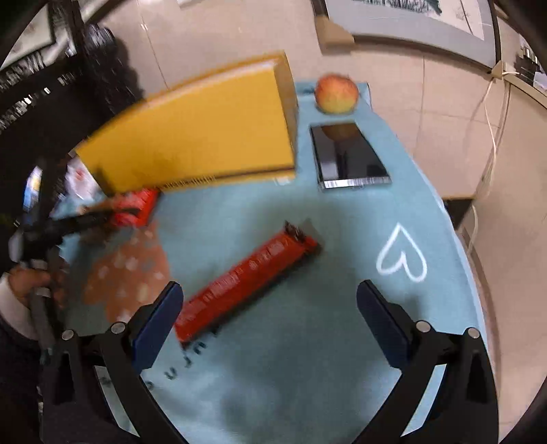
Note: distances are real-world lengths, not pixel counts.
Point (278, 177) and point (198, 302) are 154 millimetres apart.
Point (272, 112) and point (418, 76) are 612 millimetres apart.
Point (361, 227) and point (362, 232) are 5 millimetres apart.
